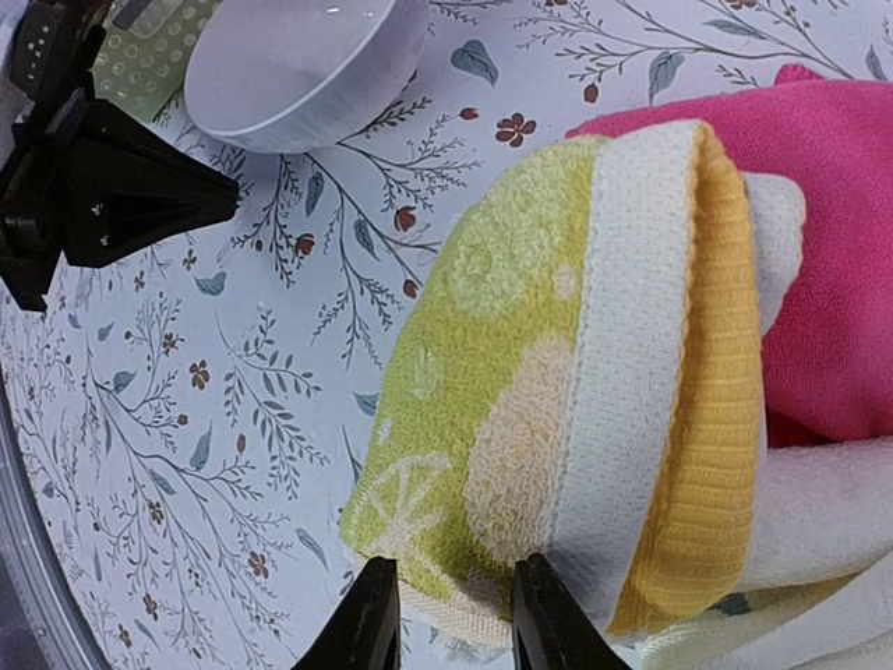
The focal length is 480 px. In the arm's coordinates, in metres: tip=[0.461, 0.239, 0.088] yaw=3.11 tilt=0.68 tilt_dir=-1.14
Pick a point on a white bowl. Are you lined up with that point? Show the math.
White bowl: pixel (286, 76)
Where the gripper would land if lowered vertically: (461, 569)
Error right in the image ≈ -0.102 m
Error up in the image ≈ 0.198 m
Image right, in the arm's axes = (cos(yaw), sin(yaw)) = (cos(3.11), sin(3.11)) = (-1.000, 0.032)
Image up, in the arm's axes = (-sin(yaw), cos(yaw)) = (-0.032, -1.000)
Move = error right · image right + error up · image up = -0.102 · (-1.000, 0.032) + 0.198 · (-0.032, -1.000) = (0.096, -0.201) m
Target = tip + move = (0.461, 0.239) + (0.096, -0.201) = (0.557, 0.038) m
Distance to move = √(0.096² + (-0.201)²) = 0.223 m
Lined up (within 0.02 m)? 0.223 ≥ 0.02, so no
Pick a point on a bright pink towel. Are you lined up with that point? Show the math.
Bright pink towel: pixel (814, 131)
Where the gripper would land if lowered vertically: (461, 569)
Error right in the image ≈ 0.107 m
Error up in the image ≈ 0.112 m
Image right, in the arm's axes = (cos(yaw), sin(yaw)) = (cos(3.11), sin(3.11)) = (-1.000, 0.032)
Image up, in the arm's axes = (-sin(yaw), cos(yaw)) = (-0.032, -1.000)
Move = error right · image right + error up · image up = 0.107 · (-1.000, 0.032) + 0.112 · (-0.032, -1.000) = (-0.111, -0.109) m
Target = tip + move = (0.461, 0.239) + (-0.111, -0.109) = (0.350, 0.130) m
Distance to move = √((-0.111)² + (-0.109)²) = 0.156 m
Lined up (within 0.02 m)? 0.156 ≥ 0.02, so no
